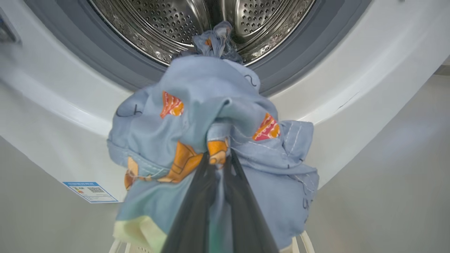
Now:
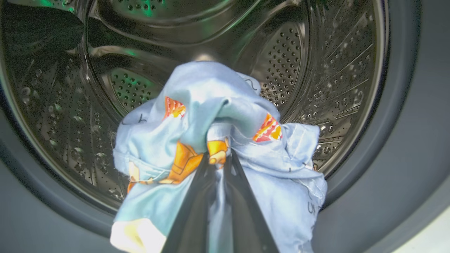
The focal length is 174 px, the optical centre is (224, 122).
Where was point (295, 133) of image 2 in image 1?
moved
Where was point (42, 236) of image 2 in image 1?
[90, 15]
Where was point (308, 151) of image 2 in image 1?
moved
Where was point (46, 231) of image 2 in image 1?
[92, 15]
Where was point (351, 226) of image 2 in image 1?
[300, 35]
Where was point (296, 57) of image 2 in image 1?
out of view
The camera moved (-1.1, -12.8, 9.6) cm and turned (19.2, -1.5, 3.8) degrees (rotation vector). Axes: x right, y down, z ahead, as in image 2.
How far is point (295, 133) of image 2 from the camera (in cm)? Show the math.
Same point in image 1: it moved, so can't triangulate
Estimated depth ≈ 10.9 cm
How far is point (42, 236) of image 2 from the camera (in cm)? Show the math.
Same point in image 1: (90, 15)
Lens distortion: too large to triangulate
Estimated depth ≈ 12.1 cm
